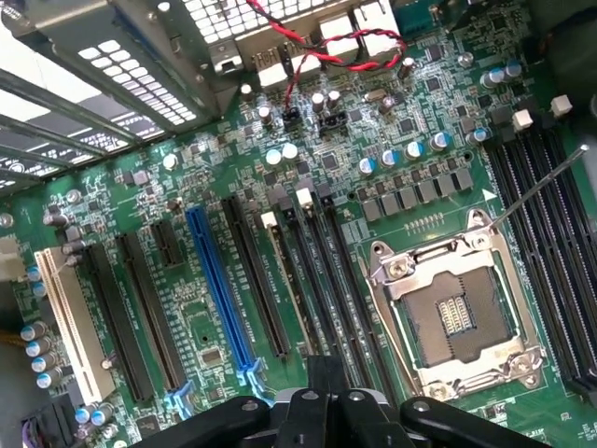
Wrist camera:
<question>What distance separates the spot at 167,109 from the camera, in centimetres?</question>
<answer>roughly 16.9 centimetres</answer>
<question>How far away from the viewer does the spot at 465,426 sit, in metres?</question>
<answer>roughly 0.089 metres</answer>
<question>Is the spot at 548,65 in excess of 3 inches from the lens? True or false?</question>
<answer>true</answer>
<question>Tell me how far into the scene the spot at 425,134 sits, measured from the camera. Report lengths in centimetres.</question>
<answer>roughly 20.0 centimetres</answer>
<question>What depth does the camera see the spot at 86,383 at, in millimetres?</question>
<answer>roughly 192 millimetres</answer>
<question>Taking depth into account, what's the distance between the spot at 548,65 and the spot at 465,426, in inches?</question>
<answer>roughly 7.8 inches</answer>
